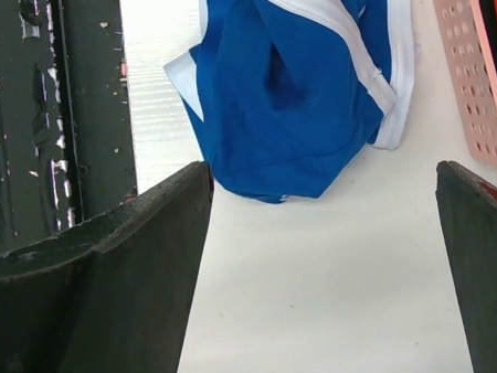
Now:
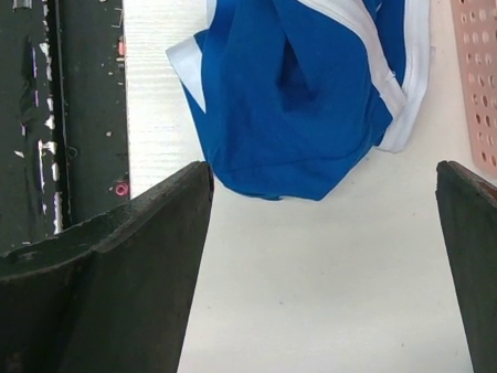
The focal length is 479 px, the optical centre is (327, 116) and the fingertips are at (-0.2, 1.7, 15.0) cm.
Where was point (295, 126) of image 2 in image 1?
[286, 125]
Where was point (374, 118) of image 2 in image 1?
[364, 114]
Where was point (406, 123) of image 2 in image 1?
[399, 119]
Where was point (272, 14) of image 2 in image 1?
[257, 23]
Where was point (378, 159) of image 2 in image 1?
[375, 158]
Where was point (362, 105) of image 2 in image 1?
[349, 100]
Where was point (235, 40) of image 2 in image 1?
[225, 49]
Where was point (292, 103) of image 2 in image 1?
[281, 103]
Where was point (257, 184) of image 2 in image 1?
[256, 185]
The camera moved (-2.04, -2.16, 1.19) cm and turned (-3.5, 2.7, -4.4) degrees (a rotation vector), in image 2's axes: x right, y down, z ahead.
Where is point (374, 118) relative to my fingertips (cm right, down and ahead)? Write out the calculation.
In image 1: (364, 114)
Lens distortion: small
Corrected for the turn = (364, 114) rotated by (3.5, -2.7, 4.4) degrees = (343, 87)
Parallax in x = 343 - 374 = -31 px
Pixels from centre = 343 - 327 = 16 px
Depth = (focal length · move right - pixels from centre · move ahead) / parallax = (479 · (-2.04) - 16 · 1.19) / (-31) = (-977.16 - 19.04) / (-31) = -996.2 / (-31) = 32.1 cm
Right of the camera = (x - centre x) · depth / focal length = (374 - 327) · 32.1 / 479 = 3.1 cm
Down from the camera = (y - centre y) · depth / focal length = (118 - 116) · 32.1 / 479 = 0.1 cm
From the fingertips = (right, down, depth) - fingertips = (3.1, 0.1, 32.1) - (-0.2, 1.7, 15.0) = (3.3, -1.6, 17.1) cm
Between the fingers? no
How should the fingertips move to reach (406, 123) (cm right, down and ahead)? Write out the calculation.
In image 1: (399, 119)
Lens distortion: small
Corrected for the turn = (399, 119) rotated by (3.5, -2.7, 4.4) degrees = (377, 94)
Parallax in x = 377 - 406 = -29 px
Pixels from centre = 377 - 327 = 50 px
Depth = (focal length · move right - pixels from centre · move ahead) / parallax = (479 · (-2.04) - 50 · 1.19) / (-29) = (-977.16 - 59.5) / (-29) = -1036.66 / (-29) = 35.7 cm
Right of the camera = (x - centre x) · depth / focal length = (406 - 327) · 35.7 / 479 = 5.9 cm
Down from the camera = (y - centre y) · depth / focal length = (123 - 116) · 35.7 / 479 = 0.5 cm
From the fingertips = (right, down, depth) - fingertips = (5.9, 0.5, 35.7) - (-0.2, 1.7, 15.0) = (6.1, -1.2, 20.7) cm
Between the fingers? no
